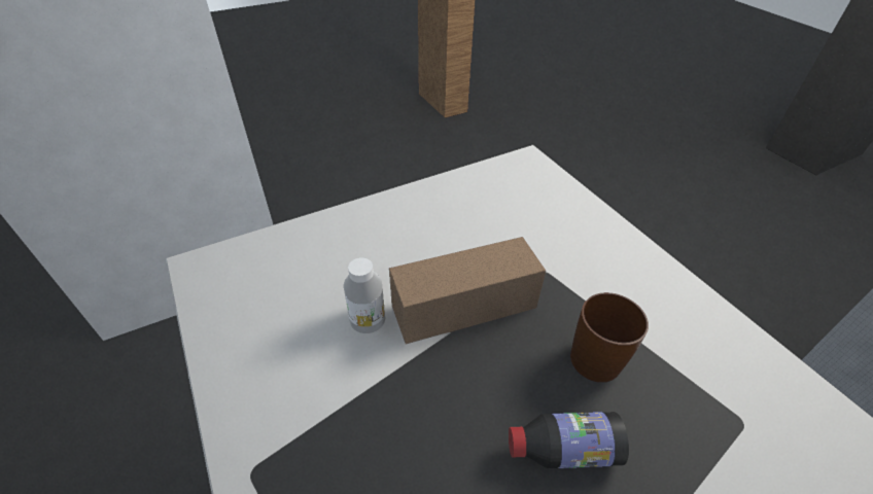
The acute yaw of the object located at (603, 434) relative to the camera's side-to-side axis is 3 deg.
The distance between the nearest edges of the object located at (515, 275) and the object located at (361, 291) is 1.3 cm.
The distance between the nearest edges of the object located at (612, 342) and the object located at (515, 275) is 6.9 cm.
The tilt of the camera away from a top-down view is 46 deg.
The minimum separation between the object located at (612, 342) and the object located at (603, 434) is 5.4 cm.
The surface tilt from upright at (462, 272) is 90 deg.
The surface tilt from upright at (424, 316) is 0 deg.
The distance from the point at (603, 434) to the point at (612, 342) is 9.9 cm.
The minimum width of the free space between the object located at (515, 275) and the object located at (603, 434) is 15.7 cm.
